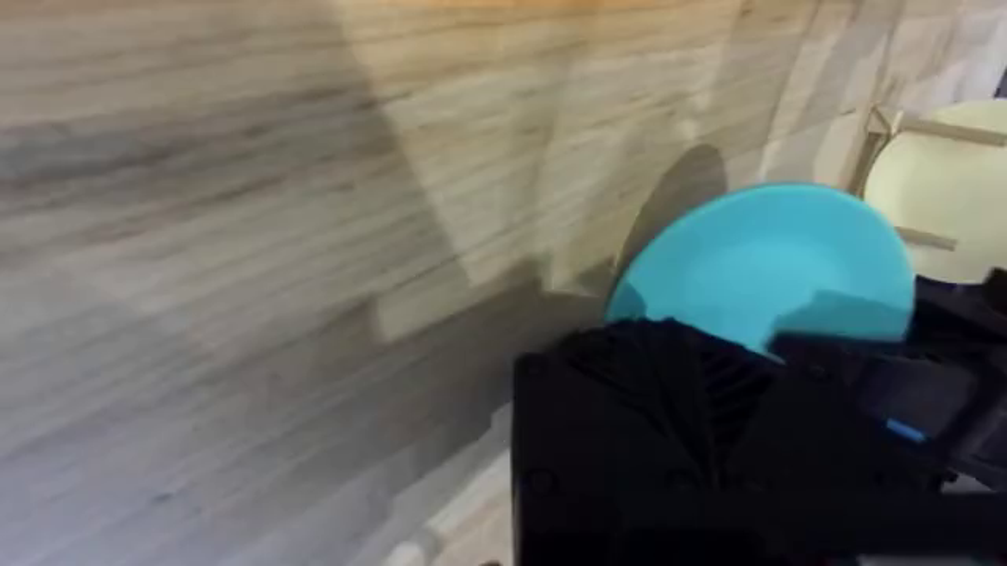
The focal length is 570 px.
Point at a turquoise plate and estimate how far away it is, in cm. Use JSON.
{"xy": [767, 268], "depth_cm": 20.2}
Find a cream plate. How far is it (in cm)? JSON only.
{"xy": [947, 187], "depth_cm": 36.6}
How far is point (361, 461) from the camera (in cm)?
14.1
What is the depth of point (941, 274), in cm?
37.6
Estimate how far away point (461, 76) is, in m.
0.120
